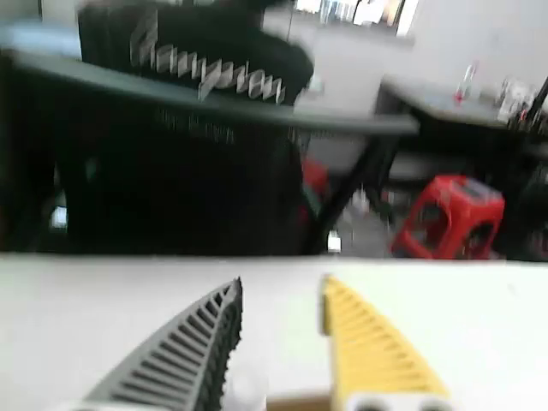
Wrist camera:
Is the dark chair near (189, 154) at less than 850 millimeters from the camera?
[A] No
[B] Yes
[B]

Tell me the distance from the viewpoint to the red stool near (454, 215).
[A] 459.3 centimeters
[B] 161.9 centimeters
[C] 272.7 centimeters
[B]

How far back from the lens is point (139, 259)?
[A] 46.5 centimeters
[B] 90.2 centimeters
[A]

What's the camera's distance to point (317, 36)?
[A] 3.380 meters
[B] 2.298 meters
[B]

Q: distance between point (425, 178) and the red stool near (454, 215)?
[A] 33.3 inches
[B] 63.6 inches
[A]

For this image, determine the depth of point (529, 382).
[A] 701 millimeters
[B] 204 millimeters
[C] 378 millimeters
[C]

